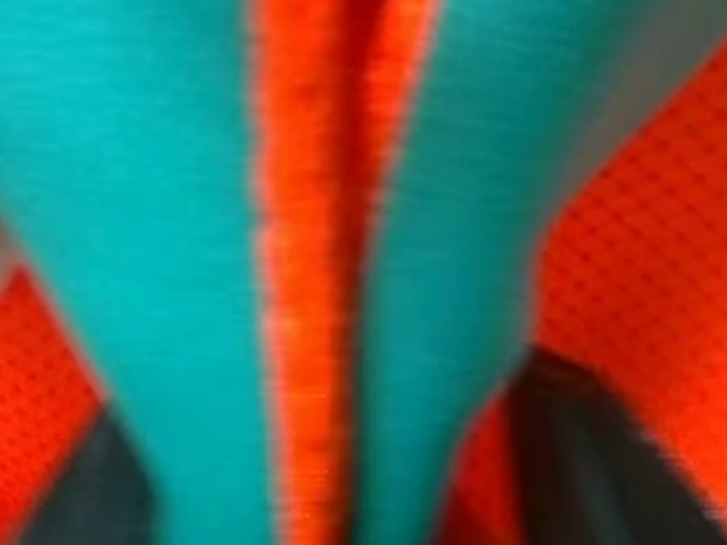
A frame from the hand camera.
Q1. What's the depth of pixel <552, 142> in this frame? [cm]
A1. 6.6cm or so.

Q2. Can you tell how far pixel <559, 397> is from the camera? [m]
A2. Approximately 0.103m.

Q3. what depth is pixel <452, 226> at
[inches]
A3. About 2.5in from the camera.

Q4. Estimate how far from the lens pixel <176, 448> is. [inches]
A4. The depth is 2.8in.

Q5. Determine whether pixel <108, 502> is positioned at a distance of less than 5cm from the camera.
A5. Nope.

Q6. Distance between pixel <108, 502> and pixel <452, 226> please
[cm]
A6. Best guess: 4.2cm.

